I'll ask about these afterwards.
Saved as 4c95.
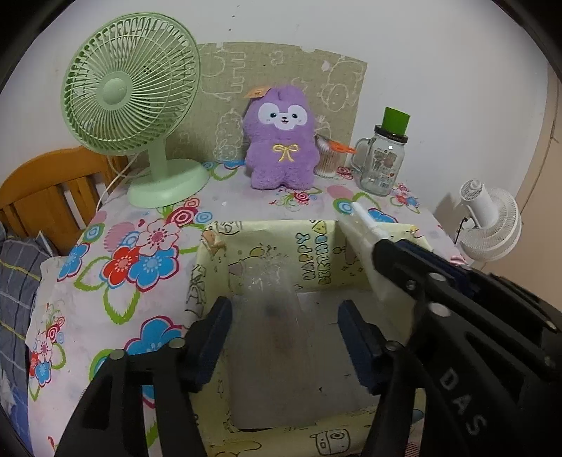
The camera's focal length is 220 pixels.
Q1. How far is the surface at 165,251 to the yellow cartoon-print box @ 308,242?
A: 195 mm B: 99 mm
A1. A: 195 mm

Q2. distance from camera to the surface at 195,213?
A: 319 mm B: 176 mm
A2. A: 319 mm

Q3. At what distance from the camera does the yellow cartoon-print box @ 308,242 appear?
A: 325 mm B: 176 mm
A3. B: 176 mm

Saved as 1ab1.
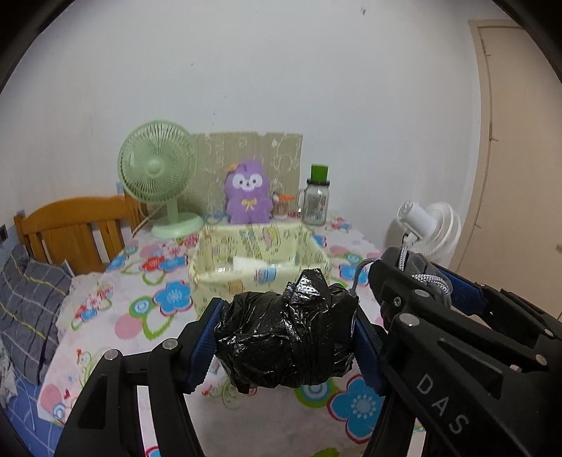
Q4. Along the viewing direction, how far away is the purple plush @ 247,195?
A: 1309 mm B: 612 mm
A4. B: 612 mm

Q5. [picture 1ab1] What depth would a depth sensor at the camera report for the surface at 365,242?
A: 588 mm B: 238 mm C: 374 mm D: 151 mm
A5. A: 588 mm

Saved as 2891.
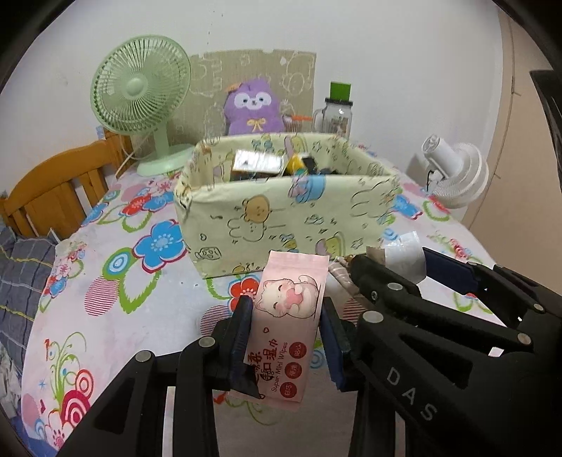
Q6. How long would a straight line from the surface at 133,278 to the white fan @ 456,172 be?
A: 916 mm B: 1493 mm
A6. A: 916 mm

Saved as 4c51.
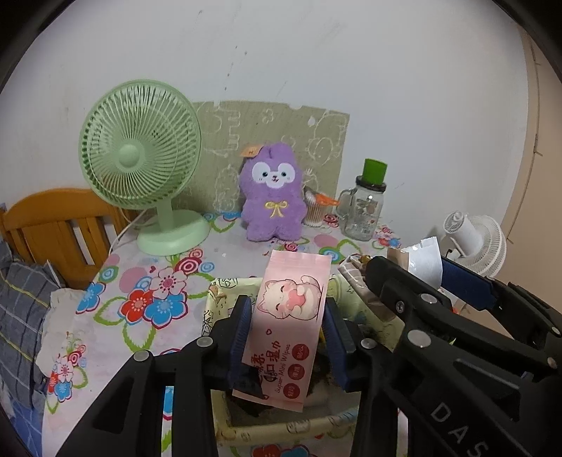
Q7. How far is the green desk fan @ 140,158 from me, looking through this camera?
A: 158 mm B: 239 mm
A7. B: 239 mm

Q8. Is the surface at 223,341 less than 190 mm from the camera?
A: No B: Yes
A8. B: Yes

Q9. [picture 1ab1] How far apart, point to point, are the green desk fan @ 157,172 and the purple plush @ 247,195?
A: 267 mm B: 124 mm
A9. A: 267 mm

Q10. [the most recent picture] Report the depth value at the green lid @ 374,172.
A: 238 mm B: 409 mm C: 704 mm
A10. B: 409 mm

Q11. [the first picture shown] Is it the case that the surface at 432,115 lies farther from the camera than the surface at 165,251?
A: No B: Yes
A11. B: Yes

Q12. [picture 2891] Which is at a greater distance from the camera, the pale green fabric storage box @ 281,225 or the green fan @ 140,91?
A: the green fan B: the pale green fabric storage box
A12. A: the green fan

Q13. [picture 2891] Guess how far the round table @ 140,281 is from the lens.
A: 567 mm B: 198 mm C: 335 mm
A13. B: 198 mm

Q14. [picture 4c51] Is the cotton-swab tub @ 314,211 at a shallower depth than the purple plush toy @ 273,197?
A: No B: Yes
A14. A: No

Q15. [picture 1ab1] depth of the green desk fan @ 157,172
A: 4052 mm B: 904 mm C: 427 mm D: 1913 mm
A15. C: 427 mm

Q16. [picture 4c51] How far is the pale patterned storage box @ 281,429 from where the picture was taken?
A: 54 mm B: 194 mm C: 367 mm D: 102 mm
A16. D: 102 mm

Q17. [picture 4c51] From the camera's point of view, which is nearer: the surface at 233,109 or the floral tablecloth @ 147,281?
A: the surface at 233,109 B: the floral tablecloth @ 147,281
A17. B: the floral tablecloth @ 147,281

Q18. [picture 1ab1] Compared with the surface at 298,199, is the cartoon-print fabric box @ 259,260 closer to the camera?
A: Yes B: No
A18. A: Yes

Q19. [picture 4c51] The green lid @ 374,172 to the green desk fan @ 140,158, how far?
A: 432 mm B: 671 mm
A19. A: 432 mm

